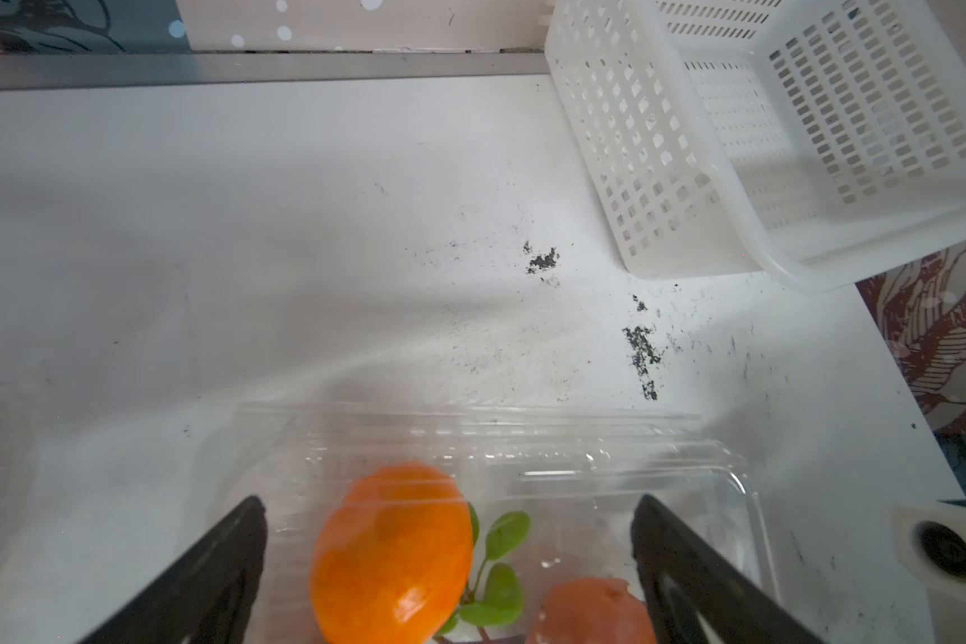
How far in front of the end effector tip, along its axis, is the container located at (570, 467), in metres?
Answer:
0.093 metres
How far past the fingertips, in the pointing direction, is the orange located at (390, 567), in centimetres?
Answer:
1.2 centimetres
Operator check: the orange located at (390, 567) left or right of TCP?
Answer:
left
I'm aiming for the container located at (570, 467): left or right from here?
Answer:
right
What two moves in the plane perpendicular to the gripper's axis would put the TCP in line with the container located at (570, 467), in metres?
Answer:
right: 0.072 metres, then down: 0.093 metres
